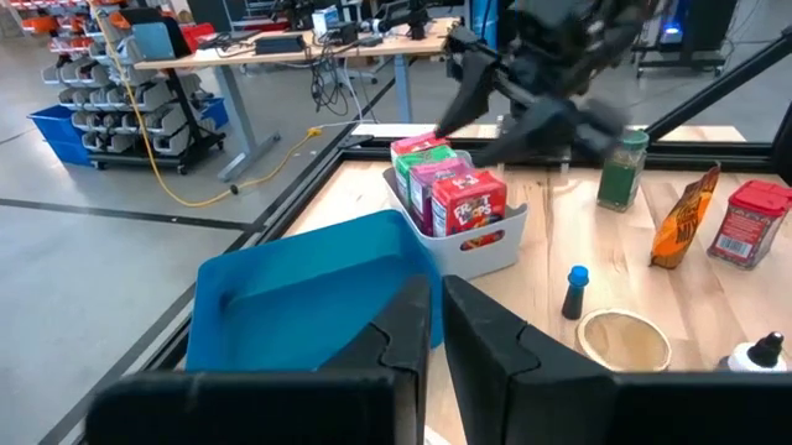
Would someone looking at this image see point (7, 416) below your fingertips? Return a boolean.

true

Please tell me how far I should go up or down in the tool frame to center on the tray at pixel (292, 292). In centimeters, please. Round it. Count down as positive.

20

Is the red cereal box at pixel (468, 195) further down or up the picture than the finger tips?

up

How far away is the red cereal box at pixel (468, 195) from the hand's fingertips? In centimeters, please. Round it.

33

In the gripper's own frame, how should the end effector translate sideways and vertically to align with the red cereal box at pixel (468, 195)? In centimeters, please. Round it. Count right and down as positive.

(6, 6)

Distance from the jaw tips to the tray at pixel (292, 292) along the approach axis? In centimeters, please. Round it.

36

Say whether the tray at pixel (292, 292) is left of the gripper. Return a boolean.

true

